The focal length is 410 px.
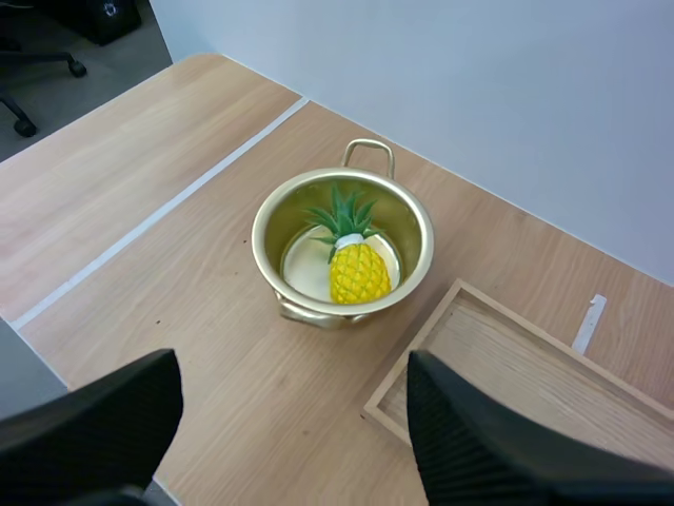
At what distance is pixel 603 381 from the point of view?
35.3 cm

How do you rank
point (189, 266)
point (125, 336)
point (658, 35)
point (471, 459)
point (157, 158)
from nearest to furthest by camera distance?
point (471, 459) < point (658, 35) < point (125, 336) < point (189, 266) < point (157, 158)

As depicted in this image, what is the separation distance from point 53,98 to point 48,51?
361 mm

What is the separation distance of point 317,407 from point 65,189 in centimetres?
40.0

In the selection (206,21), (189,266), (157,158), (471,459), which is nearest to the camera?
(471,459)

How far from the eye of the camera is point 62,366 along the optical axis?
0.37m

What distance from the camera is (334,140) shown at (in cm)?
54.2

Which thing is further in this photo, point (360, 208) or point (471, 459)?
point (360, 208)

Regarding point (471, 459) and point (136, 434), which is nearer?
point (471, 459)

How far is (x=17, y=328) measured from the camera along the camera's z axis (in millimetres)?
391

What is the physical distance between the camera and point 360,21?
447 millimetres

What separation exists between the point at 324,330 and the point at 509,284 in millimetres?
199

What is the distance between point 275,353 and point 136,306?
5.94 inches

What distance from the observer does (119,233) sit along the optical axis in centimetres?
45.4

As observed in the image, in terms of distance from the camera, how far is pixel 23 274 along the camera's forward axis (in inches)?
16.67

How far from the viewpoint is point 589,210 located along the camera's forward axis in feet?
1.41

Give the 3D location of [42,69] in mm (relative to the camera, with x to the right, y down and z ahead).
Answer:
(-1292, -818, 1758)

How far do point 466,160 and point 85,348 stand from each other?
45.3 centimetres

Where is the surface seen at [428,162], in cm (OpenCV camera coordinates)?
(11.3, -12.1, 52.2)

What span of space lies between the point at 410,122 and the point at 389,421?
1.143 ft

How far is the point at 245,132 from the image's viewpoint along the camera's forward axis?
54.7cm

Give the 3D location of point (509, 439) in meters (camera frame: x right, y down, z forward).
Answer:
(0.028, 0.030, 0.066)

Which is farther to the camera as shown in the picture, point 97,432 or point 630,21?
point 630,21
